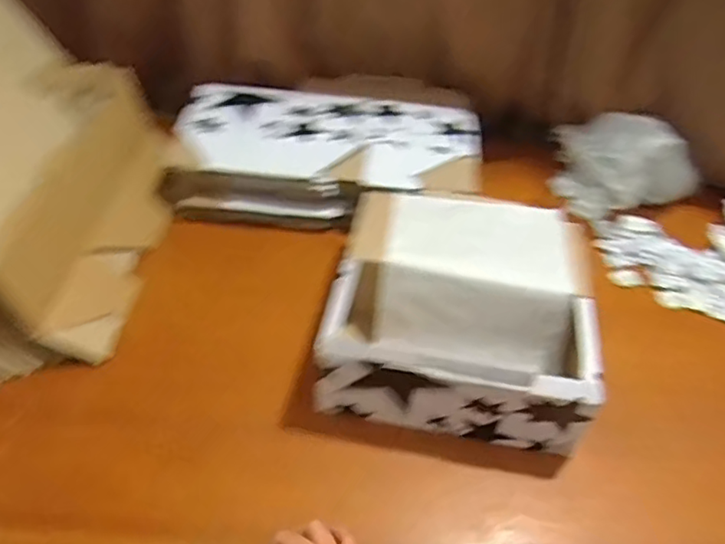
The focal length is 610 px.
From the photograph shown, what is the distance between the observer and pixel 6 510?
1.883 feet

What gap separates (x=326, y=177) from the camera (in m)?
0.867

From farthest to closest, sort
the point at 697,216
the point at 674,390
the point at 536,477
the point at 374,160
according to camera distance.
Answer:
1. the point at 697,216
2. the point at 374,160
3. the point at 674,390
4. the point at 536,477

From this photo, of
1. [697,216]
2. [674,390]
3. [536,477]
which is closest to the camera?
[536,477]

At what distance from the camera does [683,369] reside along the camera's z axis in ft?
2.417

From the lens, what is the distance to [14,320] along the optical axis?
646 millimetres

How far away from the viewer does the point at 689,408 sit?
695 mm

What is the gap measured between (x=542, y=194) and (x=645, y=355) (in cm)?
38.0

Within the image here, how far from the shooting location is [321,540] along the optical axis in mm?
468

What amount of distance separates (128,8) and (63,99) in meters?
0.343

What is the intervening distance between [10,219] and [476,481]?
22.71 inches

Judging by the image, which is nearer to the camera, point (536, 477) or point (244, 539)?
point (244, 539)

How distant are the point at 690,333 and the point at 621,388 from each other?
165mm

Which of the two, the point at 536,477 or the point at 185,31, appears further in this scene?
the point at 185,31

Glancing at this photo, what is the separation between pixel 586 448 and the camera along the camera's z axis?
671 mm

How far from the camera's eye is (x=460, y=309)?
27.91 inches

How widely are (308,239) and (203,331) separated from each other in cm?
21.1

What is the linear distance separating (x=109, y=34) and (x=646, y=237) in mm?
953

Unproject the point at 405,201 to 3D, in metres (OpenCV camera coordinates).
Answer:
(0.057, -0.094, 0.815)

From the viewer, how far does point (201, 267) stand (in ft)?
2.744

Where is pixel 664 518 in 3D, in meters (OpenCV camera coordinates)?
(0.310, 0.253, 0.624)

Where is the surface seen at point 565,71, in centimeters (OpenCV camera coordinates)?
(44.0, -43.5, 131.8)

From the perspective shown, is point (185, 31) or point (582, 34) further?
point (582, 34)
